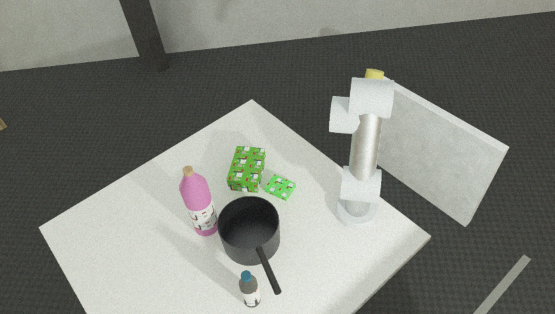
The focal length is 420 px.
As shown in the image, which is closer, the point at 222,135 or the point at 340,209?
the point at 340,209

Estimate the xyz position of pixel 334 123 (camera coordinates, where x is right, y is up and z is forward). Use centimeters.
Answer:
(16.8, 10.0, 125.1)

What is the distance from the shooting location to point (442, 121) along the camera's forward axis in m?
2.085

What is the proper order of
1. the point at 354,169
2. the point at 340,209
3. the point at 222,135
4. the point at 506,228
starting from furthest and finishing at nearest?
the point at 506,228 > the point at 222,135 > the point at 340,209 > the point at 354,169

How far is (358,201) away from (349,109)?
311 mm

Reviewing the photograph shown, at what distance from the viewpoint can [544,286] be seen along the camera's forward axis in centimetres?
213.0

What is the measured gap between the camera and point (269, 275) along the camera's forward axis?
1.197 metres

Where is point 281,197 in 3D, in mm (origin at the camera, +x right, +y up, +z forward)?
(15, -145, 1522)

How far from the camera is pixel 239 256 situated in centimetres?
132.7

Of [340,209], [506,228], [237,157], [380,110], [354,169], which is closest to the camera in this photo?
[380,110]

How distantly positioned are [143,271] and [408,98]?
1.532 meters

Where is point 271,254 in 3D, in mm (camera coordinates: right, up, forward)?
(-18, -318, 1373)

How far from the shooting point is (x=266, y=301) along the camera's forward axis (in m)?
1.287

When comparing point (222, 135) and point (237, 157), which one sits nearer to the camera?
point (237, 157)

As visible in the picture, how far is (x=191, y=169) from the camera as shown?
1244 mm

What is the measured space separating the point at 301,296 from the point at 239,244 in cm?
27.2

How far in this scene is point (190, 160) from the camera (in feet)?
5.524

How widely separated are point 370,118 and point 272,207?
1.414 ft

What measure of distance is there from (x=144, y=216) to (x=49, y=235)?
33.6 centimetres

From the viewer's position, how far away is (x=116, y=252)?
142.9cm

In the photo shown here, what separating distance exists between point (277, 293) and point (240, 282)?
0.111 meters

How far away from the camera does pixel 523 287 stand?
7.002 feet

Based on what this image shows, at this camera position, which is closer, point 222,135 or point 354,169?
point 354,169
